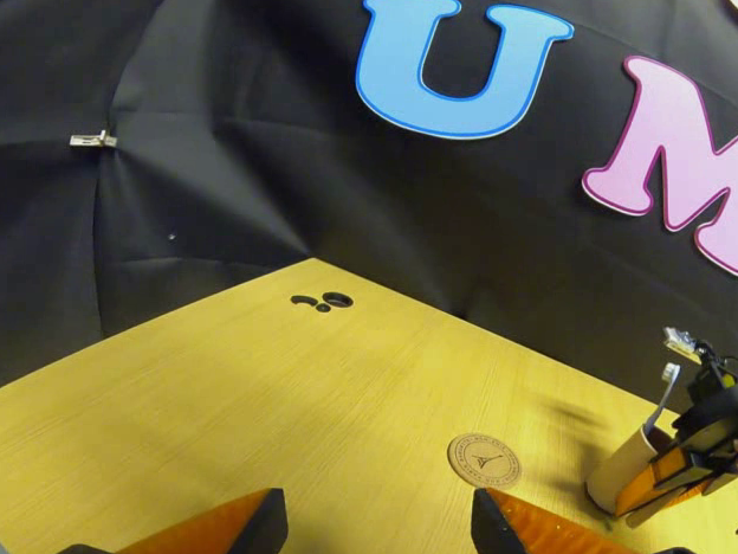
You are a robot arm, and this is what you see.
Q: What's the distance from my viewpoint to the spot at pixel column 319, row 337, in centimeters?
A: around 52.3 centimeters
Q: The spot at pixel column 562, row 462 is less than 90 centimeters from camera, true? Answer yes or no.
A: yes
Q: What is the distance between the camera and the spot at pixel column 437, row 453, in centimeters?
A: around 35.6 centimeters
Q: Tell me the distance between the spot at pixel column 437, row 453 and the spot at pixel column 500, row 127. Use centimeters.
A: around 51.3 centimeters
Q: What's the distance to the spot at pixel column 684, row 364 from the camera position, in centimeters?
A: around 50.9 centimeters
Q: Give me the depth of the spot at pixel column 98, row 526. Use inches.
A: around 6.5 inches
